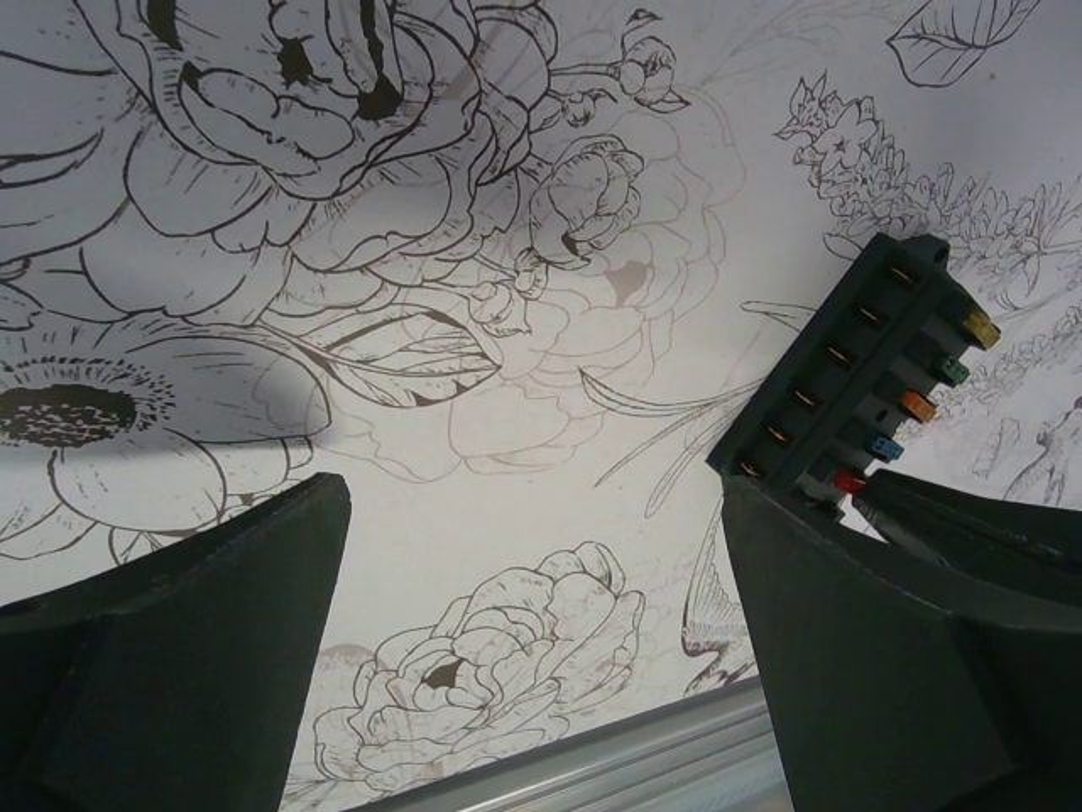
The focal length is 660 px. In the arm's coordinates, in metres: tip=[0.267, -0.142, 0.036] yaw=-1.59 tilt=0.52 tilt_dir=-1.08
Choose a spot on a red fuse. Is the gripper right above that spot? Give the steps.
Red fuse: at (847, 481)
Where the gripper would land: (461, 410)
Offset right in the picture ≈ 0.118 m
Offset up in the picture ≈ -0.044 m
Picture right, in the arm's axes = (cos(yaw), sin(yaw)) = (cos(-1.59), sin(-1.59)) = (-0.019, -1.000)
Picture up, in the arm's axes = (-sin(yaw), cos(yaw)) = (1.000, -0.019)
Move = offset right * picture right + offset up * picture up = 0.118 * (-0.019, -1.000) + (-0.044) * (1.000, -0.019) = (-0.046, -0.117) m
New position = tip + move = (0.267, -0.142) + (-0.046, -0.117) = (0.221, -0.259) m
Length of the move = sqrt((-0.046)^2 + (-0.117)^2) = 0.126 m
Lined up (within 0.02 m)? 0.126 >= 0.02, so no
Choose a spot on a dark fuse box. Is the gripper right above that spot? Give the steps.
Dark fuse box: at (888, 337)
Where the gripper would land: (461, 410)
Offset right in the picture ≈ 0.134 m
Offset up in the picture ≈ -0.001 m
Picture right, in the arm's axes = (cos(yaw), sin(yaw)) = (cos(-1.59), sin(-1.59)) = (-0.019, -1.000)
Picture up, in the arm's axes = (-sin(yaw), cos(yaw)) = (1.000, -0.019)
Move = offset right * picture right + offset up * picture up = 0.134 * (-0.019, -1.000) + (-0.001) * (1.000, -0.019) = (-0.004, -0.134) m
New position = tip + move = (0.267, -0.142) + (-0.004, -0.134) = (0.263, -0.276) m
Length of the move = sqrt((-0.004)^2 + (-0.134)^2) = 0.134 m
Lined up (within 0.02 m)? 0.134 >= 0.02, so no
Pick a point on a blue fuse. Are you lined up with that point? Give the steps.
Blue fuse: at (881, 447)
Where the gripper would land: (461, 410)
Offset right in the picture ≈ 0.130 m
Offset up in the picture ≈ -0.035 m
Picture right, in the arm's axes = (cos(yaw), sin(yaw)) = (cos(-1.59), sin(-1.59)) = (-0.019, -1.000)
Picture up, in the arm's axes = (-sin(yaw), cos(yaw)) = (1.000, -0.019)
Move = offset right * picture right + offset up * picture up = 0.130 * (-0.019, -1.000) + (-0.035) * (1.000, -0.019) = (-0.037, -0.129) m
New position = tip + move = (0.267, -0.142) + (-0.037, -0.129) = (0.230, -0.271) m
Length of the move = sqrt((-0.037)^2 + (-0.129)^2) = 0.134 m
Lined up (within 0.02 m)? 0.134 >= 0.02, so no
